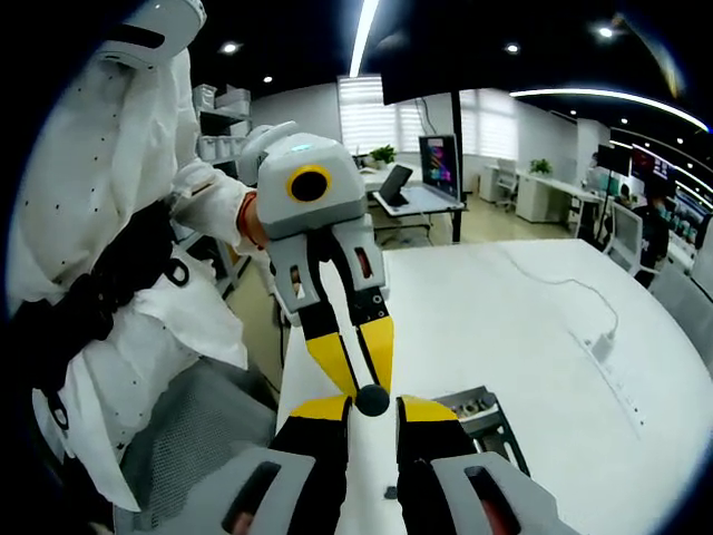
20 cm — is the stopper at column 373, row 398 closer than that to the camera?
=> yes
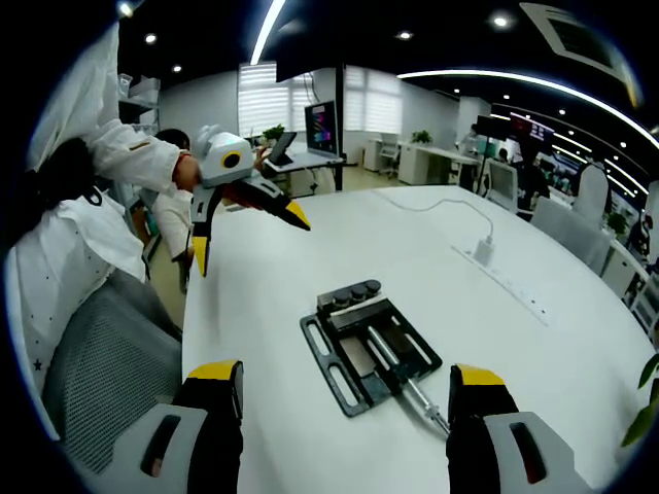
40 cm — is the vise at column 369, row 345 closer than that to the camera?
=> yes
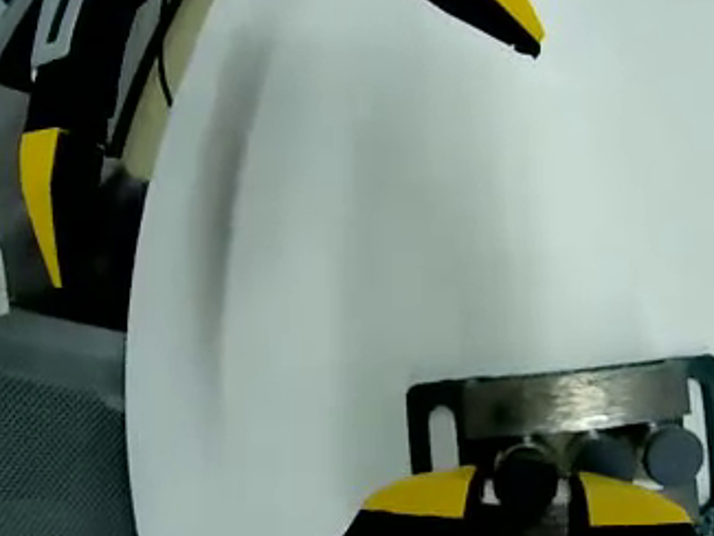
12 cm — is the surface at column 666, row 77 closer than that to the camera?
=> no
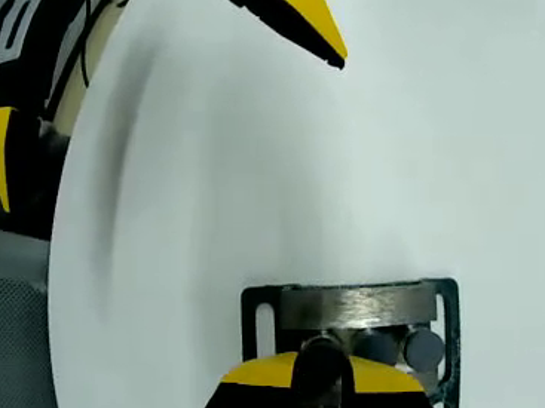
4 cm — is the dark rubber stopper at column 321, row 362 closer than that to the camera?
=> no
